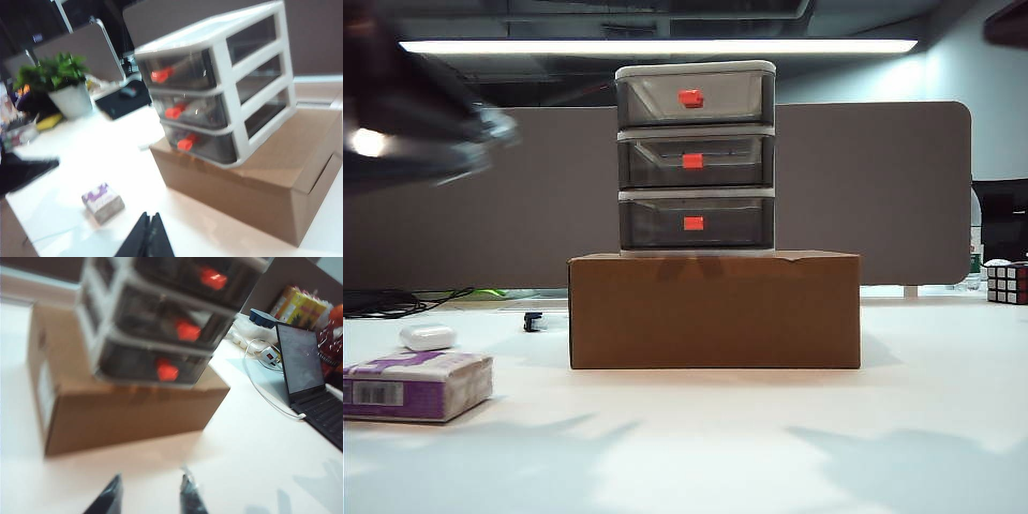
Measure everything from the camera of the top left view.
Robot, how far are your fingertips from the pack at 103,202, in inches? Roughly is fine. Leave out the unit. 14
